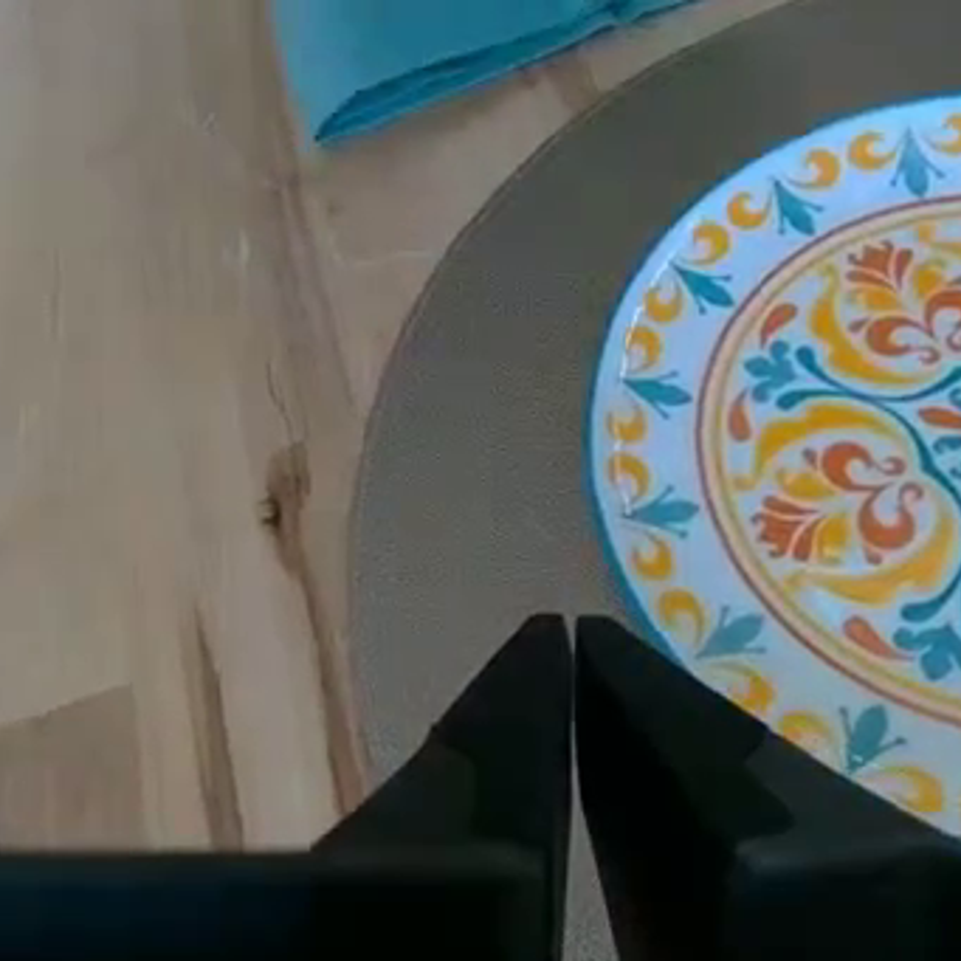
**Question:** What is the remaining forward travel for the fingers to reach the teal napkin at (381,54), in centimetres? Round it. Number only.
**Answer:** 28

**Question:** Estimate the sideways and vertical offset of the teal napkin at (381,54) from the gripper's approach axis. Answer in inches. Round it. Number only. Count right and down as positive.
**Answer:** [-2, -4]

